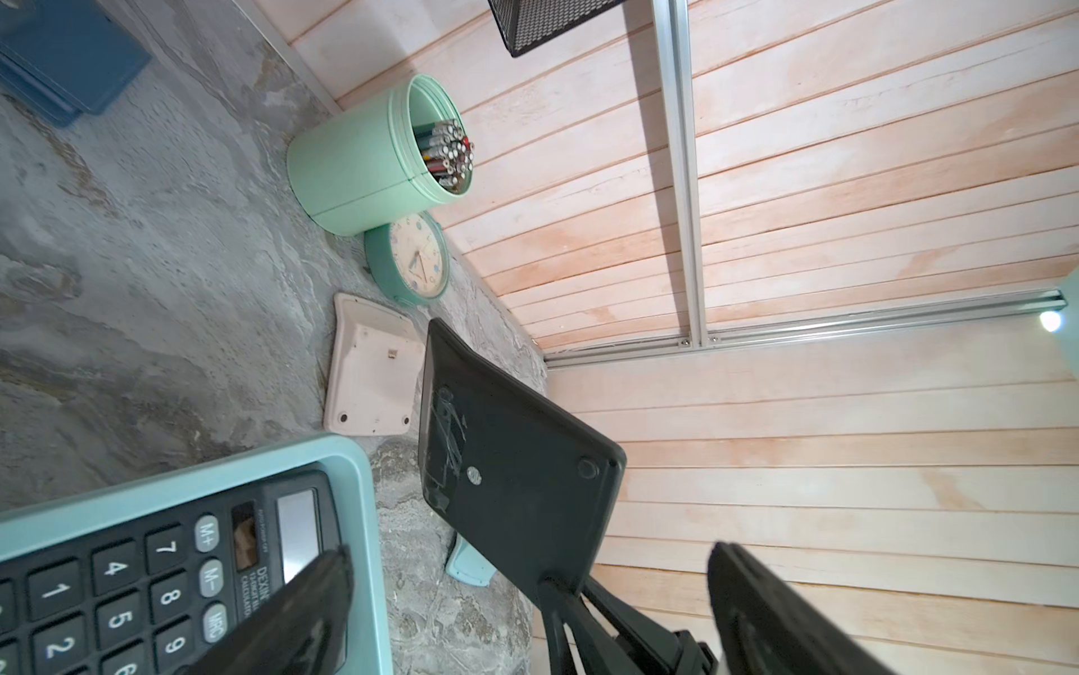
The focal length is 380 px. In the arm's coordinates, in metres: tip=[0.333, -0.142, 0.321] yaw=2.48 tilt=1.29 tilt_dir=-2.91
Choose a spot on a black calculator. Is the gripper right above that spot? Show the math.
Black calculator: pixel (121, 601)
Where the gripper would land: (135, 536)
Gap right in the picture: about 0.003 m
Gap up in the picture: about -0.025 m
Picture right, in the arm's axes = (cos(yaw), sin(yaw)) = (cos(2.48), sin(2.48)) = (-0.789, 0.614)
Picture up, in the arm's axes = (-sin(yaw), cos(yaw)) = (-0.614, -0.789)
Move = gap right * picture right + gap up * picture up = 0.003 * (-0.789, 0.614) + (-0.025) * (-0.614, -0.789) = (0.013, 0.022) m
Goal = tip + move = (0.333, -0.142) + (0.013, 0.022) = (0.346, -0.120) m
Distance to move = sqrt(0.013^2 + 0.022^2) = 0.026 m
Lined up (within 0.02 m)? 0.026 >= 0.02, so no
